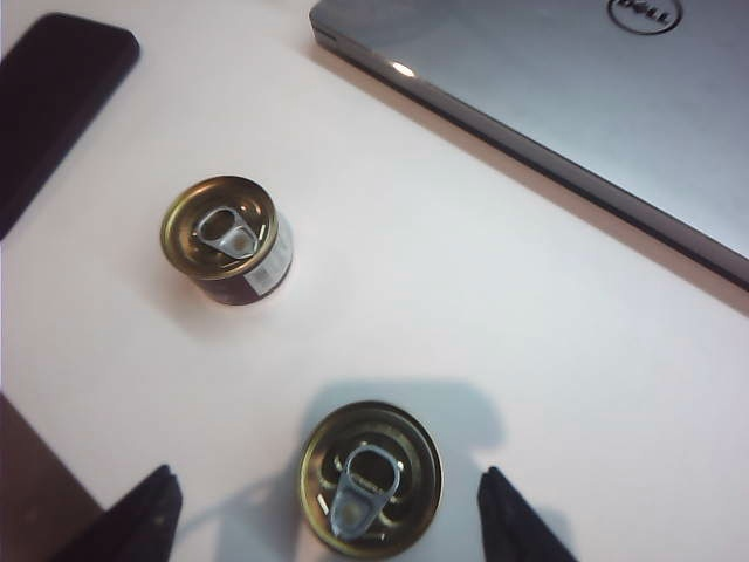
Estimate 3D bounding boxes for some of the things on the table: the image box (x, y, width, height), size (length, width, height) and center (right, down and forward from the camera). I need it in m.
small metal can: [160, 176, 133, 128]; [0.055, 0.052, 0.037]; [-0.070, -0.017, 0.265] m

